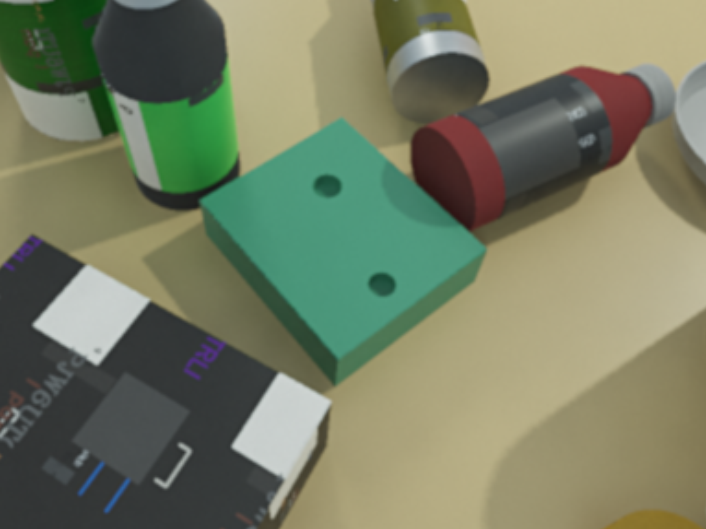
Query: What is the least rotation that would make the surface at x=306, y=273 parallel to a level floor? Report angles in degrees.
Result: 0°
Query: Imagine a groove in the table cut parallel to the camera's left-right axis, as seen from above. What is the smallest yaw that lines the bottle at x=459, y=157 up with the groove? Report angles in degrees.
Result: 29°
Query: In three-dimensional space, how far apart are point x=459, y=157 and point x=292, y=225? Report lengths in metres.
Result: 0.077 m
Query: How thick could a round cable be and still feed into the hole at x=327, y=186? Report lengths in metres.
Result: 0.013 m
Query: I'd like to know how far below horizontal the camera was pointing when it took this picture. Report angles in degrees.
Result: 58°
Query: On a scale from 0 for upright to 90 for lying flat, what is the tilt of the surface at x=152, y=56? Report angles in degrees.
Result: 29°
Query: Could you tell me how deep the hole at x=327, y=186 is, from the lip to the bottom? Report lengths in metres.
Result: 0.007 m
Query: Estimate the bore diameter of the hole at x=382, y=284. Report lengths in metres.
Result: 0.012 m
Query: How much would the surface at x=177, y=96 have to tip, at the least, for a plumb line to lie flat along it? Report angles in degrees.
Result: 0°
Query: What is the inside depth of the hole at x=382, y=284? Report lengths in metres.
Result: 0.007 m
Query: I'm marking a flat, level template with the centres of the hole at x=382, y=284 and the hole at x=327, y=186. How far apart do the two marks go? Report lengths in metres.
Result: 0.055 m
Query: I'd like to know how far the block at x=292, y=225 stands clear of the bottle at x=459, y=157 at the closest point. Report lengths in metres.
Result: 0.005 m
